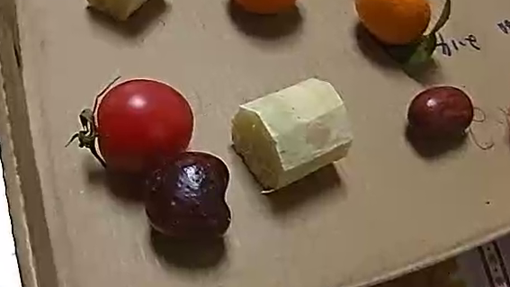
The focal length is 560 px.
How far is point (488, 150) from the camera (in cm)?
20.9
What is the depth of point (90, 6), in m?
0.244
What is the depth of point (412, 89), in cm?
22.4
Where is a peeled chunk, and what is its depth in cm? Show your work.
Position in the image: (291, 132)
Opposite edges: (240, 157), (344, 106)
Apparent size = sqrt((344 - 240)^2 + (157 - 106)^2) = 116 px
Physical size: about 4.0 cm
Depth = focal length * physical size / apparent size = 560 * 4.0 / 116 = 19.3 cm
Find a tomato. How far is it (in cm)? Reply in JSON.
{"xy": [143, 123], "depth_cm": 17.7}
